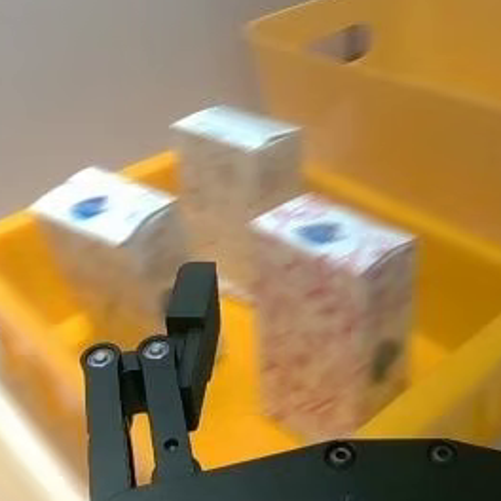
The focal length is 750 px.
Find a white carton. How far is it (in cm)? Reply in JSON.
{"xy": [336, 270], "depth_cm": 28.3}
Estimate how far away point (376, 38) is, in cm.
61.8
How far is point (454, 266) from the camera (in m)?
0.35
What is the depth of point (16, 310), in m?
0.32
